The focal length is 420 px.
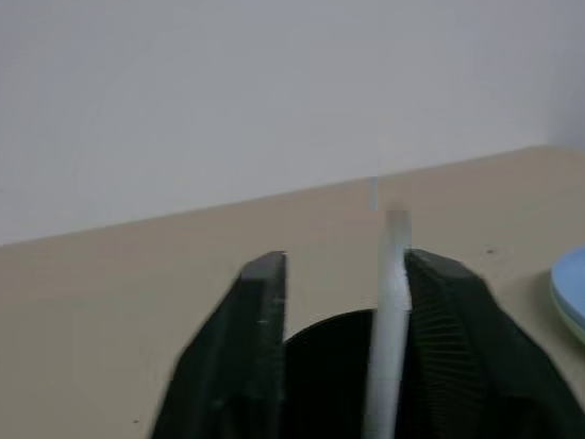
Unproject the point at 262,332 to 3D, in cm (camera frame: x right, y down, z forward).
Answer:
(-0.5, 1.8, 6.9)

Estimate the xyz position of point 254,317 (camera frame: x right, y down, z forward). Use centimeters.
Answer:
(-0.6, 1.7, 7.1)

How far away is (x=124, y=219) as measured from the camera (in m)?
0.583

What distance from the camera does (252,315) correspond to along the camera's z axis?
0.234 ft

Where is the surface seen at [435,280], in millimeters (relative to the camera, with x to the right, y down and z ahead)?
(27, 11, 77)

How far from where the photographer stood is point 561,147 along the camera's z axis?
2.580 feet

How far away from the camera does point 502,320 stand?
0.067 m

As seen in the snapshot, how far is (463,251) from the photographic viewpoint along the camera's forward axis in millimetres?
417

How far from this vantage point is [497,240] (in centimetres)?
43.2

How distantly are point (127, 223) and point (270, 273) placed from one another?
54.4cm

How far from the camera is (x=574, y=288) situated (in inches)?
12.20

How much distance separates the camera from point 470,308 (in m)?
0.069

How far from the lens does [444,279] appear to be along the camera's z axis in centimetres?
7.6
